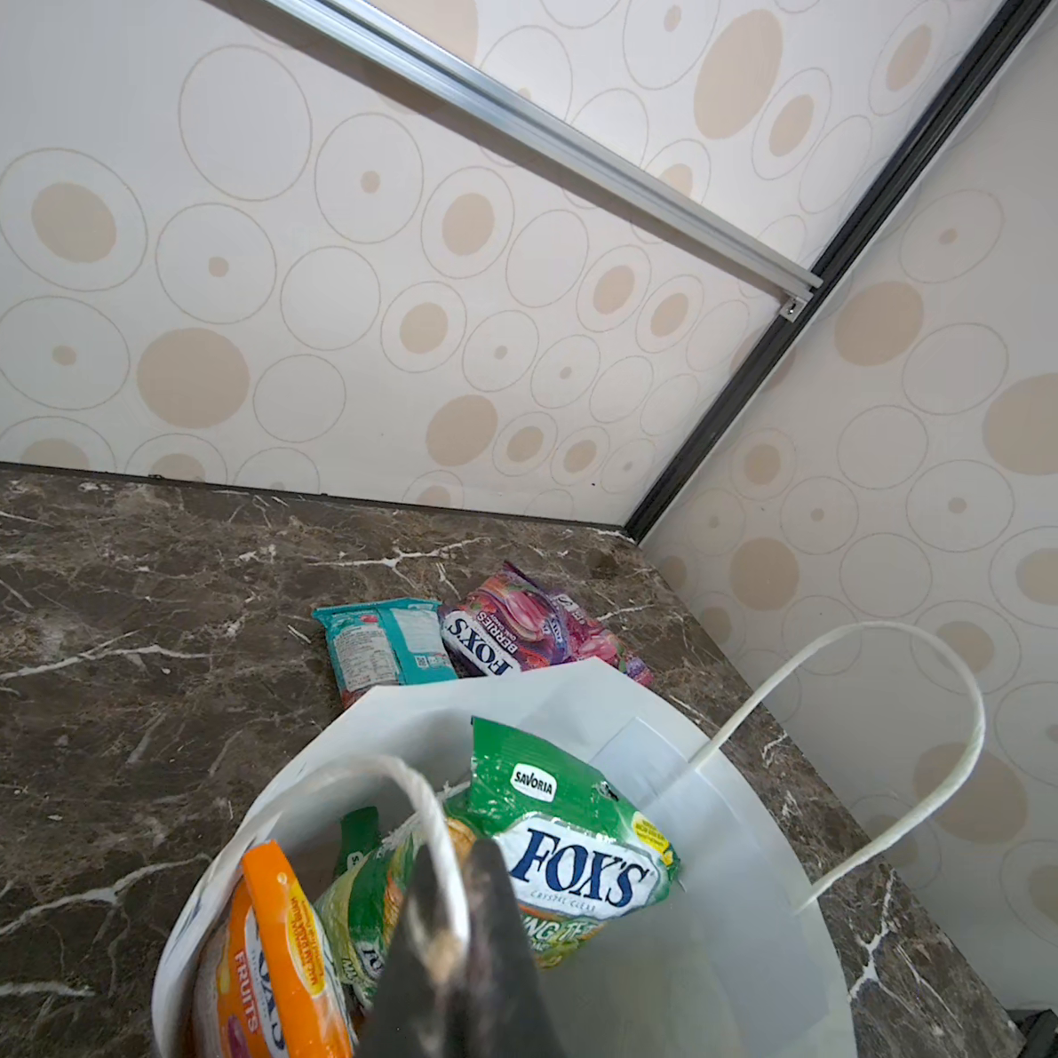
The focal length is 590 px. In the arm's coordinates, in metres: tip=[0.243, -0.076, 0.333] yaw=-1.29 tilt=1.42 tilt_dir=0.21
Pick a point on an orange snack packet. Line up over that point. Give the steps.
Orange snack packet: pixel (270, 993)
Going straight down, the gripper lands: below the picture
Offset right in the picture ≈ -0.003 m
Offset up in the picture ≈ 0.022 m
Picture right, in the arm's axes = (cos(yaw), sin(yaw)) = (cos(-1.29), sin(-1.29)) = (0.277, -0.961)
Picture up, in the arm's axes = (-sin(yaw), cos(yaw)) = (0.961, 0.277)
Move = offset right × picture right + offset up × picture up = -0.003 × (0.277, -0.961) + 0.022 × (0.961, 0.277) = (0.020, 0.009) m
Target = tip + move = (0.243, -0.076) + (0.020, 0.009) = (0.263, -0.067) m
Length of the move = √(0.020² + 0.009²) = 0.022 m
Already lined up (within 0.02 m)? 0.022 ≥ 0.02, so no
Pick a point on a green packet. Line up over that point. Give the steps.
Green packet: pixel (590, 860)
Going straight down, the gripper lands: below the picture
Offset right in the picture ≈ 0.111 m
Offset up in the picture ≈ 0.073 m
Picture right, in the arm's axes = (cos(yaw), sin(yaw)) = (cos(-1.29), sin(-1.29)) = (0.277, -0.961)
Picture up, in the arm's axes = (-sin(yaw), cos(yaw)) = (0.961, 0.277)
Move = offset right × picture right + offset up × picture up = 0.111 × (0.277, -0.961) + 0.073 × (0.961, 0.277) = (0.101, -0.086) m
Target = tip + move = (0.243, -0.076) + (0.101, -0.086) = (0.344, -0.162) m
Length of the move = √(0.101² + (-0.086)²) = 0.133 m
Already lined up (within 0.02 m)? 0.133 ≥ 0.02, so no
